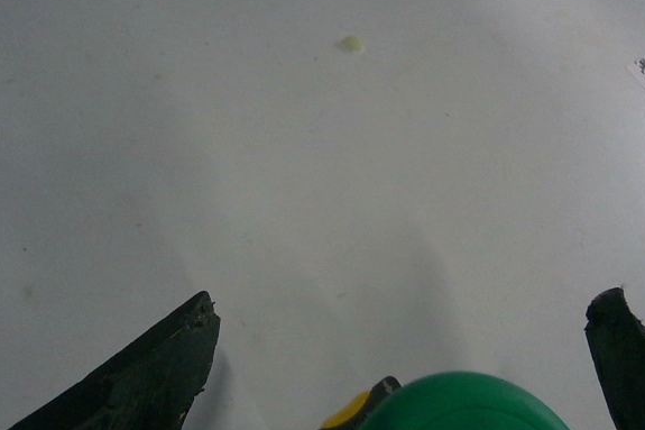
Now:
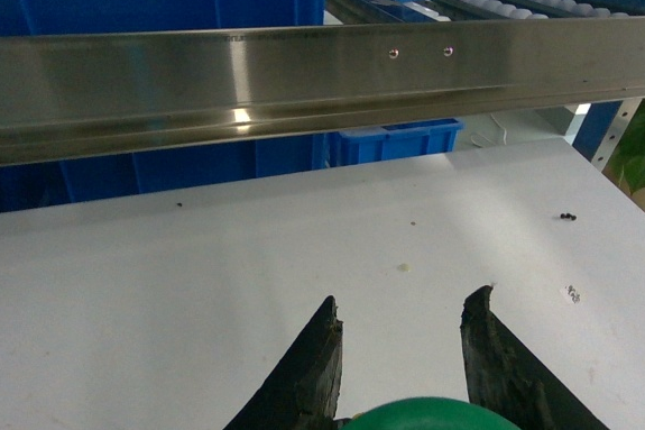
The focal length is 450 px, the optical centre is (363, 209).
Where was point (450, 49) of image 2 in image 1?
out of view
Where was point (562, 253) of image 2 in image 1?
[614, 7]
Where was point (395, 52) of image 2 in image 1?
out of view
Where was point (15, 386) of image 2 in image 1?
out of view
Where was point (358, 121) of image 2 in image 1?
out of view
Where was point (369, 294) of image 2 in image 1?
[285, 102]
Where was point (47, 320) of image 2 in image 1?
out of view
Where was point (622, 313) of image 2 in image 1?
out of view
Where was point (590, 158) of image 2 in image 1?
out of view
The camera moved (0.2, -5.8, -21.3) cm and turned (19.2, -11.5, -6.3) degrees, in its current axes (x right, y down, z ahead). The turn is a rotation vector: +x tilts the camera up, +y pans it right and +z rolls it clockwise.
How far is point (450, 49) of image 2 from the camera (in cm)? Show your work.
In image 1: out of view, so can't triangulate
Estimated depth ≈ 43.5 cm
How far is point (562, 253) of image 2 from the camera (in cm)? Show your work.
In image 1: (614, 7)
Lens distortion: small
Corrected for the turn = (614, 7) rotated by (-19.2, 11.5, 6.3) degrees = (735, 188)
Shift in x = 735 - 562 = 173 px
Pixels from centre = 735 - 363 = 372 px
Depth = (focal length · move right - pixels from centre · move ahead) / shift = (450 · 0.2 - 372 · (-21.3)) / 173 = (90 - (-7923.6)) / 173 = 8013.6 / 173 = 46.3 cm
